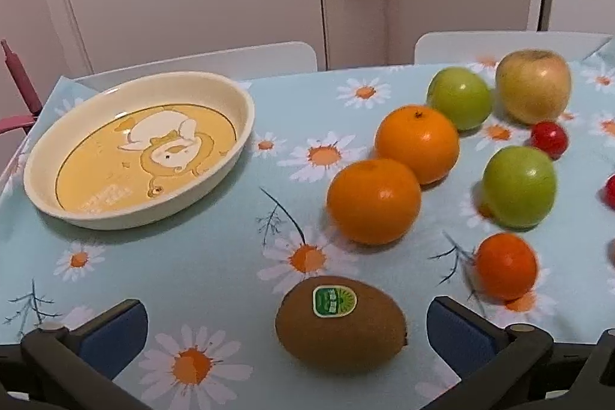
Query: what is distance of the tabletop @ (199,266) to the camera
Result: About 28.5 centimetres.
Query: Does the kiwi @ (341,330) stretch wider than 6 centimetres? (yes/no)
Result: No.
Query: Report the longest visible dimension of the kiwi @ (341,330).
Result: About 6.8 centimetres.
